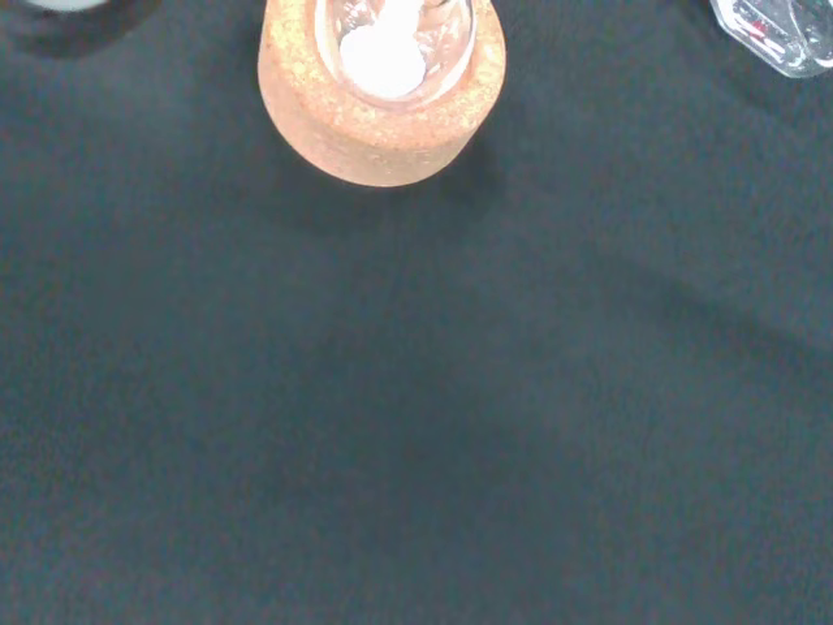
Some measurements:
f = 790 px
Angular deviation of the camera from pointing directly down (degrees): 22
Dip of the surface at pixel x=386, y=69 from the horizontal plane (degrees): 13
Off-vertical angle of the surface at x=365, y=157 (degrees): 1
